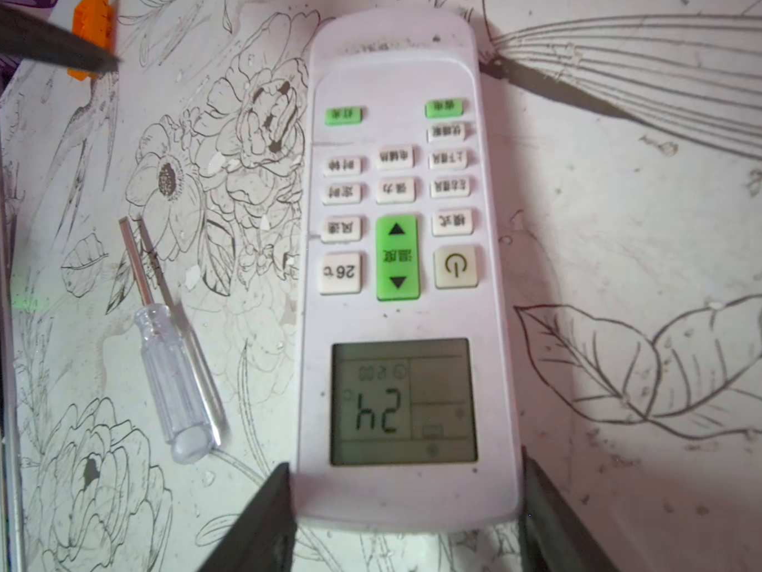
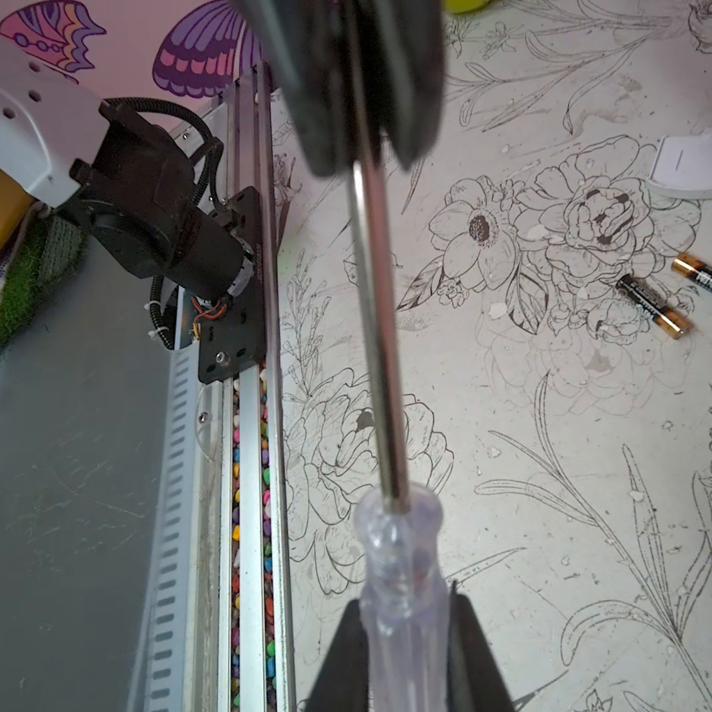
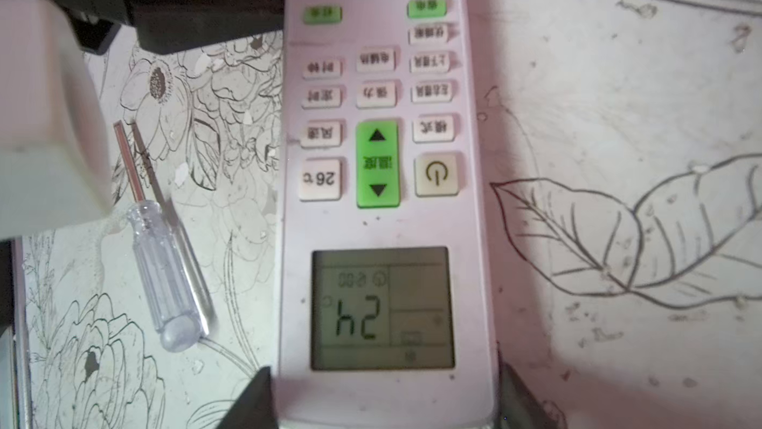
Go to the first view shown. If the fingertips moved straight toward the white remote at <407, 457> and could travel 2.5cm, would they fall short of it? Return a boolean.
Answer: false
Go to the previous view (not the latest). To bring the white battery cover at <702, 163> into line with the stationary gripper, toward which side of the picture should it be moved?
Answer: left
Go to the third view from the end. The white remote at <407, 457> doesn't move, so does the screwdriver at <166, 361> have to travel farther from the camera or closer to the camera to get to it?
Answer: closer
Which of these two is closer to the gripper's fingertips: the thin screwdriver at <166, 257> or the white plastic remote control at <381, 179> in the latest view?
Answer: the white plastic remote control
